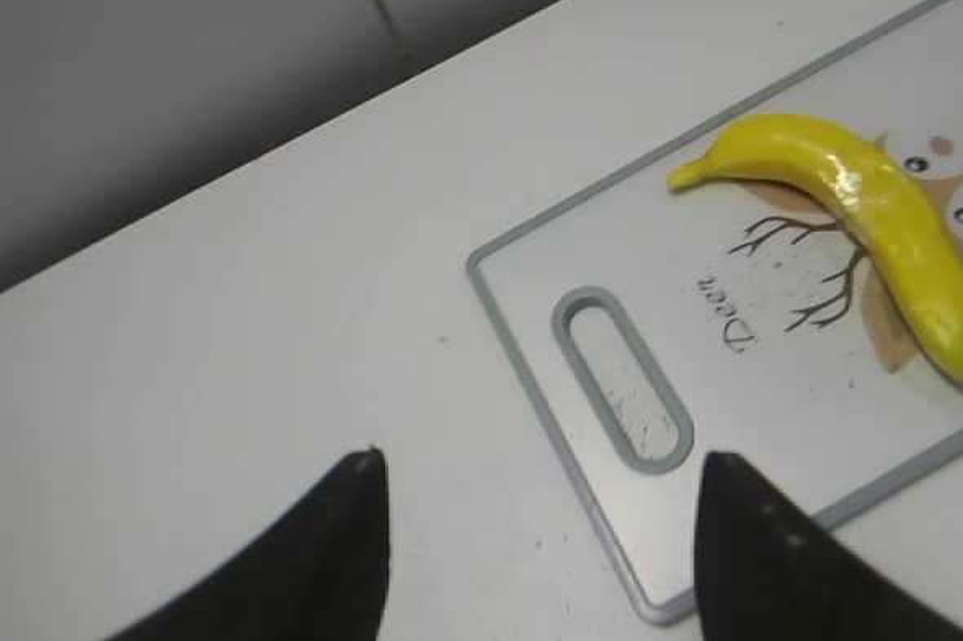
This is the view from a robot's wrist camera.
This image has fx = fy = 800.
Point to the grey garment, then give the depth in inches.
No grey garment in view
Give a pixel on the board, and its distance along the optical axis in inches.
653,243, 18.2 inches
